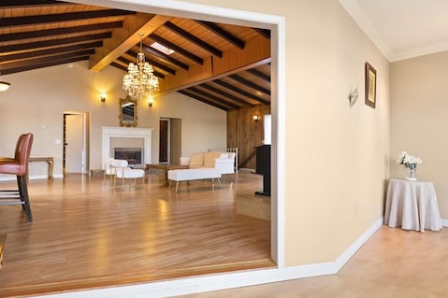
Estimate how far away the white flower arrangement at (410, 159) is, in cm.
407.8
